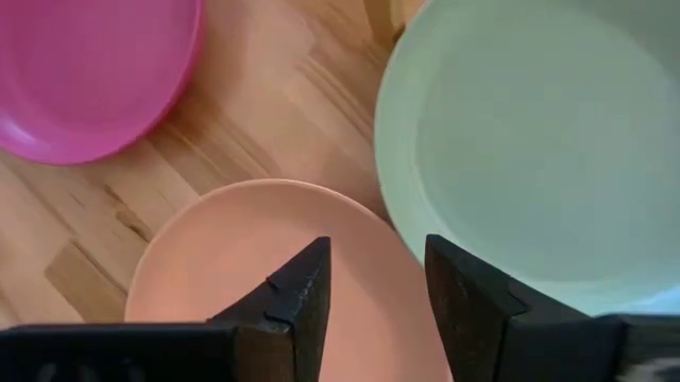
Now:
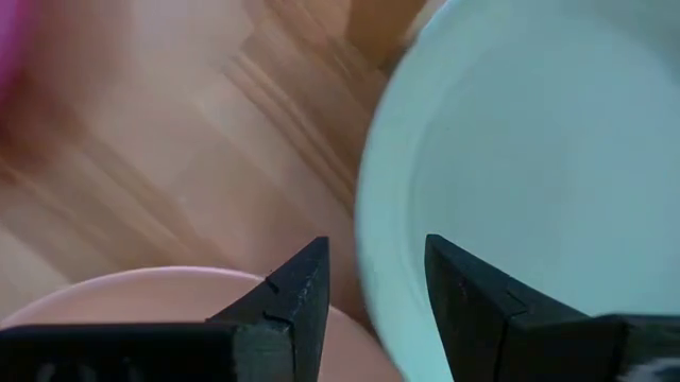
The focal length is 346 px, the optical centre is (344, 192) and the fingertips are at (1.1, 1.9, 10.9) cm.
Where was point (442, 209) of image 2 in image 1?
[441, 152]
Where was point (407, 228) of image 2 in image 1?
[416, 163]
